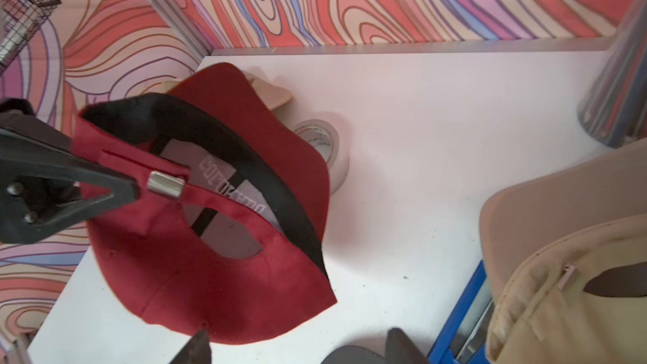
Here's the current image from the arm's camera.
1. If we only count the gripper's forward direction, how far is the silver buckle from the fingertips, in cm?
11.1 cm ahead.
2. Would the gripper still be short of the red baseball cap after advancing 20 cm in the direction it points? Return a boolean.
False
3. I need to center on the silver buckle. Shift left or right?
The answer is left.
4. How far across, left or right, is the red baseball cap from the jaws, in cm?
About 6.7 cm to the left, I think.
